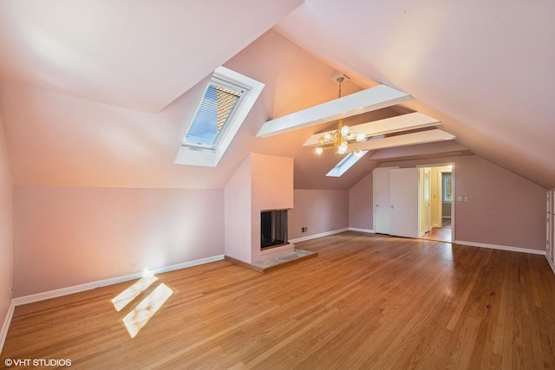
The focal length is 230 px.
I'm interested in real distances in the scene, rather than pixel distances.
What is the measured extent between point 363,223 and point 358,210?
0.45m

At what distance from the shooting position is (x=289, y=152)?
4742 mm

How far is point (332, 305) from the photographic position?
285 centimetres

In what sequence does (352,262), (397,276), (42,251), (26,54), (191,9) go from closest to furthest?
(191,9), (26,54), (42,251), (397,276), (352,262)

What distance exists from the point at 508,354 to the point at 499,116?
2024 mm

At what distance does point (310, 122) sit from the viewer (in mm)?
3141

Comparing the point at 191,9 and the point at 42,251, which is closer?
the point at 191,9

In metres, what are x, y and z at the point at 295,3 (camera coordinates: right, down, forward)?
(0.11, -1.15, 1.45)

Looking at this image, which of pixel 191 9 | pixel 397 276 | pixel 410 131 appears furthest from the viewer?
pixel 410 131

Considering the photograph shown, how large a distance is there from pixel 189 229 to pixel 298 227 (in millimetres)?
2989

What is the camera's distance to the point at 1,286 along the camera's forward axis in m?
2.26

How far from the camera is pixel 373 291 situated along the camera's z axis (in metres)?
3.23

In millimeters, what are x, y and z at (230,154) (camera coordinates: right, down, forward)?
(-813, -522, 3953)

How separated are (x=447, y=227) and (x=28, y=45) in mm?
10740

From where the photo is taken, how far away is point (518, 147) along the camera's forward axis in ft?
8.38

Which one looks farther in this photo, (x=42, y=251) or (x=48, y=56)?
(x=42, y=251)

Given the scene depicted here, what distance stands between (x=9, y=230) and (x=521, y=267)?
7.67m

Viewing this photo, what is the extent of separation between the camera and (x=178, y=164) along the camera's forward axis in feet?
12.0

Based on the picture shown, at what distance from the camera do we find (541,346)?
2.08 meters

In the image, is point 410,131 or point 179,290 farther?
point 410,131

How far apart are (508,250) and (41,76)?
8224 mm

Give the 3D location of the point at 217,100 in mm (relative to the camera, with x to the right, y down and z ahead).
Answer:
(-885, -1235, 3377)

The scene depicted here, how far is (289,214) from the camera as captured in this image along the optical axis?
19.7 ft
